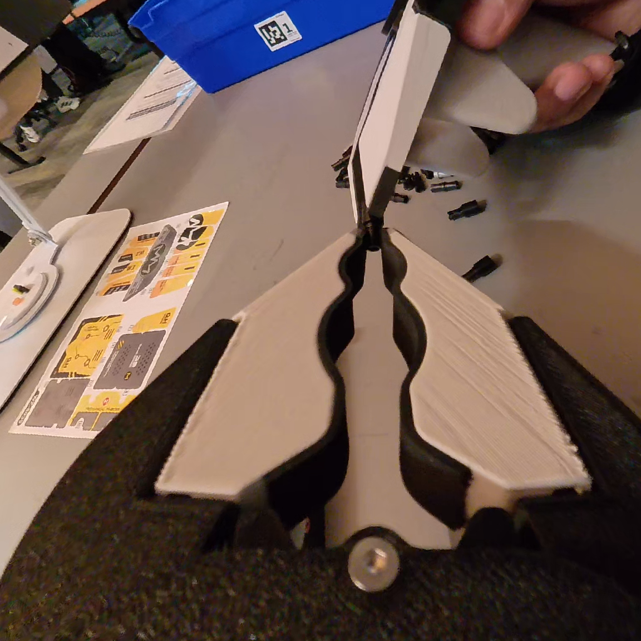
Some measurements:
pixel (15,251)/pixel (254,325) farther from lens: Pixel (15,251).
pixel (51,99) or pixel (537,161) farther away: Pixel (51,99).
pixel (94,414) depth from viewpoint: 12.6 inches.
depth margin pixel (530,18) over pixel (640,621): 4.8 inches.
Euclidean distance pixel (51,99) to pixel (94,414): 210.7 inches.
line length pixel (640,621) to pixel (530,18): 8.3 inches.
